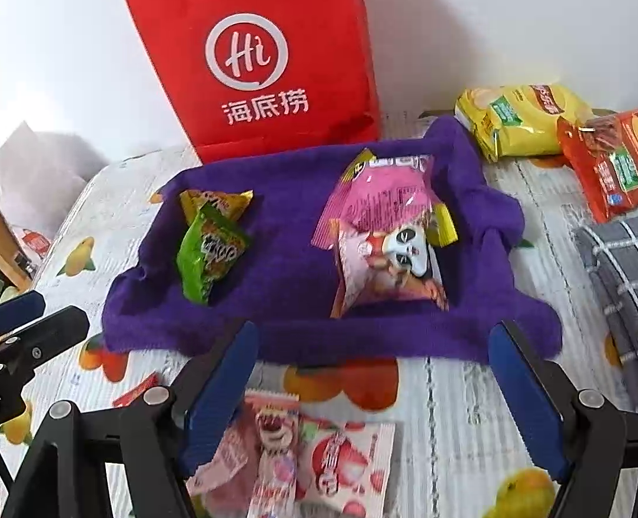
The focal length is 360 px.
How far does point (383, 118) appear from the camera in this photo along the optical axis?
0.456 metres

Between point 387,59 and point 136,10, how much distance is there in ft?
1.018

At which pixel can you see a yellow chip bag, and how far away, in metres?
(521, 119), 0.318 metres

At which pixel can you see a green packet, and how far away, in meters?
(209, 254), 0.301 meters

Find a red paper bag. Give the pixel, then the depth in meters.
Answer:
[259, 40], 0.290 meters

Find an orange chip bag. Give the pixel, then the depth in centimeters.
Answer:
[630,163], 24.5 centimeters

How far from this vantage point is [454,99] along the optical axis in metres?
0.432

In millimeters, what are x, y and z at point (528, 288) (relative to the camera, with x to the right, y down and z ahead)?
(166, 27, 255)

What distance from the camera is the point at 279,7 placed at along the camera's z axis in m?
0.264

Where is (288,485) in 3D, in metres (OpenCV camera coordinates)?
(-0.023, 0.135, 0.184)

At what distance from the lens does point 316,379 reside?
9.97 inches

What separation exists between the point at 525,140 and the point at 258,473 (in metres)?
0.384

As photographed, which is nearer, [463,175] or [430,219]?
[430,219]

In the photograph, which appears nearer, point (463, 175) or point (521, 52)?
point (463, 175)

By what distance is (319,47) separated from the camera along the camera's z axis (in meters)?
0.294

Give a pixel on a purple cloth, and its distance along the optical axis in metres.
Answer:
(295, 322), 0.250 metres

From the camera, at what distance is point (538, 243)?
27.8 cm

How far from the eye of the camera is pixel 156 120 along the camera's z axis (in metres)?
0.506

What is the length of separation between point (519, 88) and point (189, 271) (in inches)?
15.95

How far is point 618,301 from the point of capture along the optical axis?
0.655ft

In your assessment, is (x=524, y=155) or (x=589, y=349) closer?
(x=589, y=349)

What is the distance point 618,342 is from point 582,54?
0.403 meters
